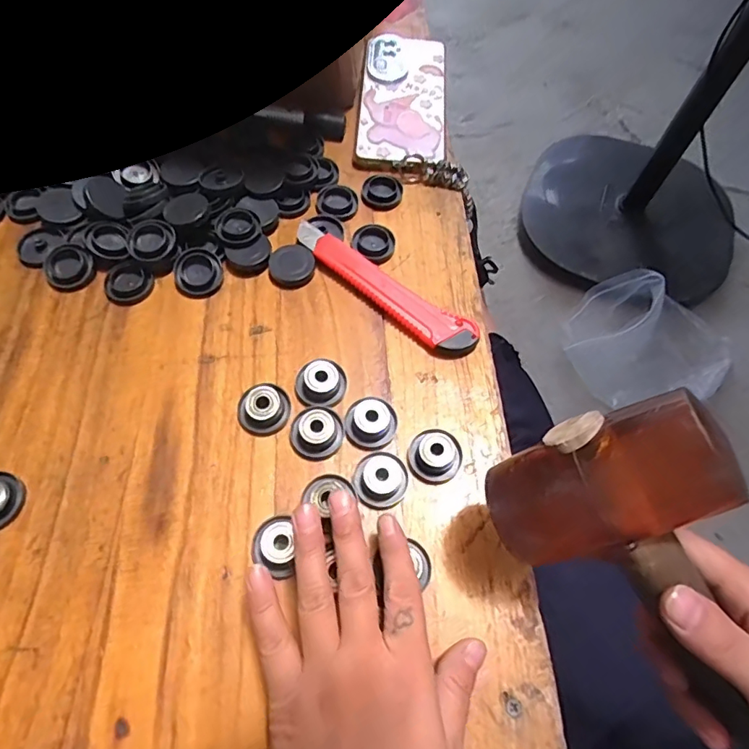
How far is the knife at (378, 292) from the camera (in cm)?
37.3
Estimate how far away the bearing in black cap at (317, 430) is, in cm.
31.8
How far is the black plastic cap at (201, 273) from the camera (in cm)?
36.9
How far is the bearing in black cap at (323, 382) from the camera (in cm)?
33.5
